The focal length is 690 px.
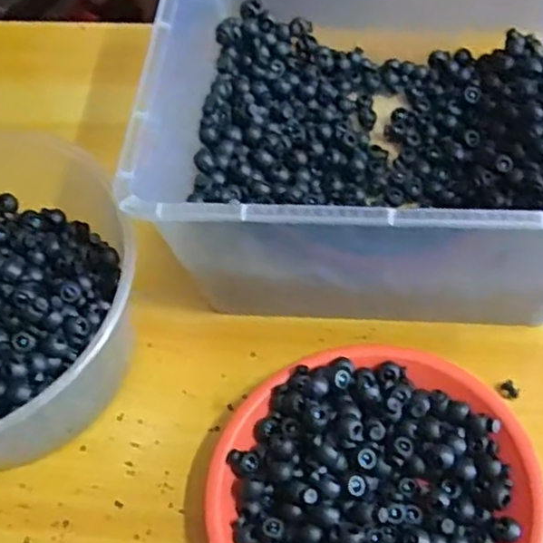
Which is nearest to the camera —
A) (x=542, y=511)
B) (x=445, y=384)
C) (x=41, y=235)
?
(x=542, y=511)

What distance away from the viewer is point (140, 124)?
1.365 ft

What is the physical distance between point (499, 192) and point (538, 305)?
92mm

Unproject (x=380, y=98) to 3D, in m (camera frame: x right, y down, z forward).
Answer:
(0.091, -0.141, 0.593)

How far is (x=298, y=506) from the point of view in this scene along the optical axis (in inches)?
15.42

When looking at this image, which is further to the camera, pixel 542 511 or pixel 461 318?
pixel 461 318

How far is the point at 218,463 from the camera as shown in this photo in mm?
416

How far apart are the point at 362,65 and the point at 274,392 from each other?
30.6 centimetres

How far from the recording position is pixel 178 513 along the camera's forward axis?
0.426 metres

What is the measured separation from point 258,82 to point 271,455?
0.963 ft

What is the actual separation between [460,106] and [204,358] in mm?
280

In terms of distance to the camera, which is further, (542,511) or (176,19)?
(176,19)

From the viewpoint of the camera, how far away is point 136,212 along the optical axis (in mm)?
387

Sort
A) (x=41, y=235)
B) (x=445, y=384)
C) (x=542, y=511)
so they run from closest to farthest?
(x=542, y=511), (x=445, y=384), (x=41, y=235)

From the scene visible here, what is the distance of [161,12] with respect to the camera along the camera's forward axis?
46.4 centimetres

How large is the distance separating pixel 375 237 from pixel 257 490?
0.174 m

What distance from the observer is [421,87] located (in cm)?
59.1

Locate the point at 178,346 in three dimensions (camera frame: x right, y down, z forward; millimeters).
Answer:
(-66, 55, 495)

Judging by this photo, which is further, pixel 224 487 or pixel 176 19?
pixel 176 19

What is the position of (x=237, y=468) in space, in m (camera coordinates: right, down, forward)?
(-0.021, 0.121, 0.414)

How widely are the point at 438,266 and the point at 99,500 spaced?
0.870 feet

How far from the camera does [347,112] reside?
583 millimetres

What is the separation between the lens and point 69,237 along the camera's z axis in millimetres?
497
